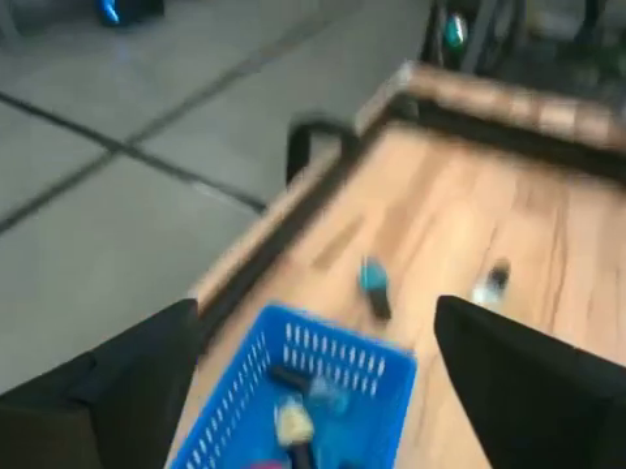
How far away does pixel <11, 158> sit from the point where this was shot? (Unit: cm)
Answer: 199
How far away does pixel <3, 127> sit from the point where this was shot? (Unit: cm)
Answer: 219
How far away does pixel <58, 201> sit from the point where this was shot? (Unit: cm)
Answer: 179
How far away does pixel <324, 163> sit from the point where this was shot? (Unit: cm)
Answer: 51
How far away does pixel <248, 196> sit from the point where this was shot? (Unit: cm)
Answer: 189
How far away does pixel <59, 175> sit from the point where this was shot? (Unit: cm)
Answer: 192
Does pixel <196, 429> sit beyond the 50 cm mark from the camera? Yes or no?
Answer: No.
